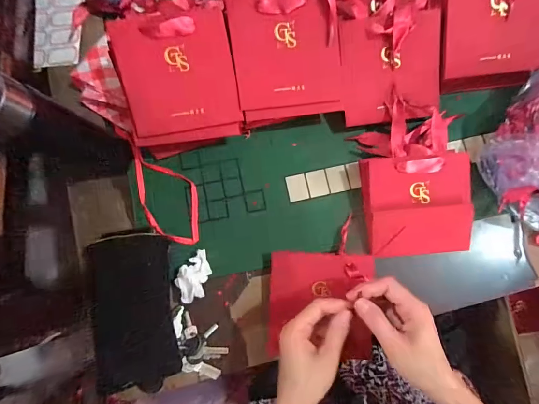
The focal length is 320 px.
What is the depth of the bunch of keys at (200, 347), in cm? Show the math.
Endpoints: (185, 307), (198, 376)
True size ≈ 9.7 cm
Size in pixels = √((198 - 185)² + (376 - 307)²) = 70 px
Distance = focal length · true size / size in pixels = 320 · 9.7 / 70 = 44.3 cm
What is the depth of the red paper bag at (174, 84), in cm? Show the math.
Endpoints: (159, 15), (182, 143)
True size ≈ 17.0 cm
Size in pixels = √((182 - 159)² + (143 - 15)²) = 130 px
Distance = focal length · true size / size in pixels = 320 · 17.0 / 130 = 41.8 cm
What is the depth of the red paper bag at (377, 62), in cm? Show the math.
Endpoints: (383, 17), (383, 123)
True size ≈ 15.0 cm
Size in pixels = 123 - 17 = 106 px
Distance = focal length · true size / size in pixels = 320 · 15.0 / 106 = 45.3 cm
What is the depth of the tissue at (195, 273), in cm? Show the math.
Endpoints: (198, 249), (198, 298)
True size ≈ 6.9 cm
Size in pixels = 298 - 249 = 49 px
Distance = focal length · true size / size in pixels = 320 · 6.9 / 49 = 45.1 cm
